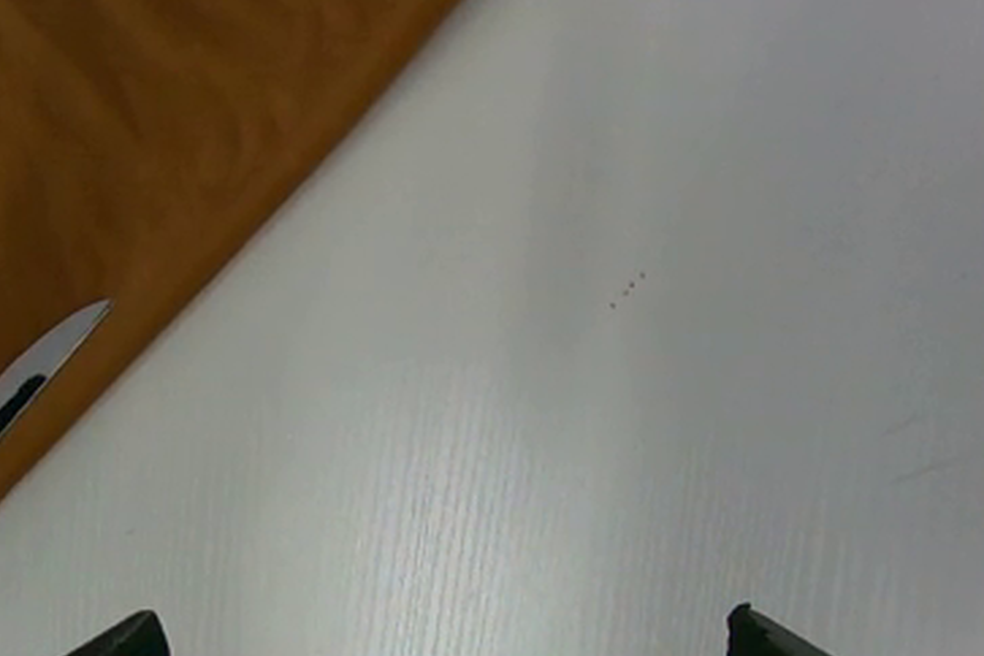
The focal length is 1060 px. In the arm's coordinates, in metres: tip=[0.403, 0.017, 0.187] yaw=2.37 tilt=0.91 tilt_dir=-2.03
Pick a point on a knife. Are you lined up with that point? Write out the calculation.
Knife: at (36, 367)
Going straight down, the gripper lands at: (667, 524)
Gap right in the picture ≈ -0.237 m
Gap up in the picture ≈ 0.054 m
Picture right, in the arm's axes = (cos(yaw), sin(yaw)) = (cos(2.37), sin(2.37)) = (-0.717, 0.697)
Picture up, in the arm's axes = (-sin(yaw), cos(yaw)) = (-0.697, -0.717)
Move = gap right × picture right + gap up × picture up = -0.237 × (-0.717, 0.697) + 0.054 × (-0.697, -0.717) = (0.132, -0.204) m
Target = tip + move = (0.403, 0.017) + (0.132, -0.204) = (0.535, -0.187) m
Distance to move = √(0.132² + (-0.204)²) = 0.243 m
Lined up (within 0.02 m)? 0.243 ≥ 0.02, so no
